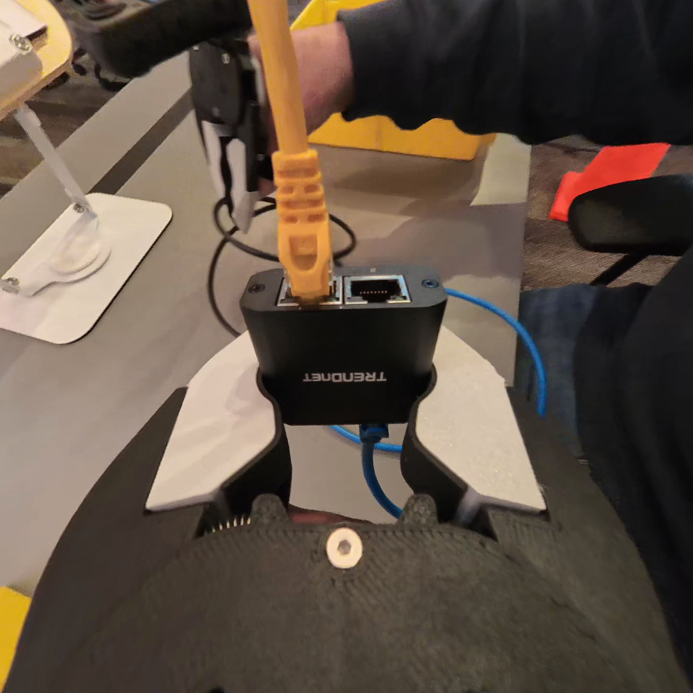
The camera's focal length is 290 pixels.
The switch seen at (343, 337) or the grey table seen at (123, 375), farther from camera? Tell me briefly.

Farther: the grey table

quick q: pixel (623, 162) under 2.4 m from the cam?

Yes.

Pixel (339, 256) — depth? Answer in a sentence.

That's 0.352 m.

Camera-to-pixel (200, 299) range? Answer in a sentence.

It's 0.341 m away.

